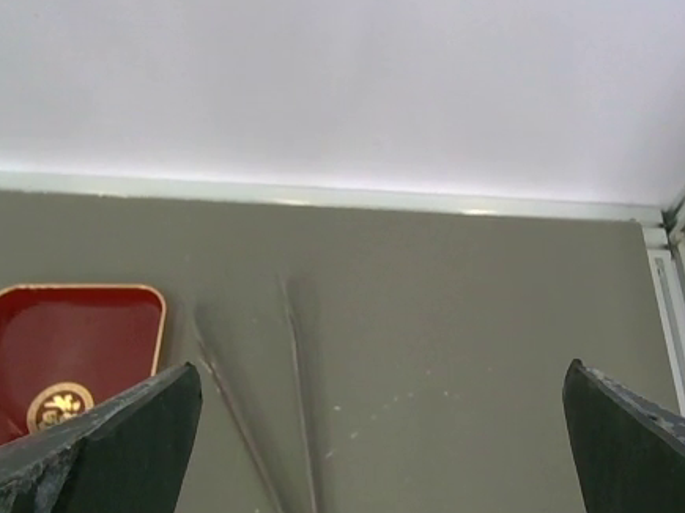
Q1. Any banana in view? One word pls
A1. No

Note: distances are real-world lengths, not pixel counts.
Q2. From the spot at (451, 252), how far is the spot at (586, 496)?
A2. About 20.5 in.

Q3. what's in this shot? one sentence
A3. A wrist-camera view of a grey-green surface with two thin sticks, a red dish with gold trim at the left, a pale wall behind, and dark gripper fingers at the bottom corners.

Q4. Could you work out the distance between the red lacquer tray located at (43, 367) and the spot at (533, 81)?
A4. Just about 20.3 in.

Q5. What's the distance from my viewpoint to the spot at (88, 70)?
A5. I'd estimate 23.4 in.

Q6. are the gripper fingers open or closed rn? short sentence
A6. The gripper fingers are open.

Q7. distance from camera to the red lacquer tray located at (43, 367)?
A7. The depth is 22.8 in.

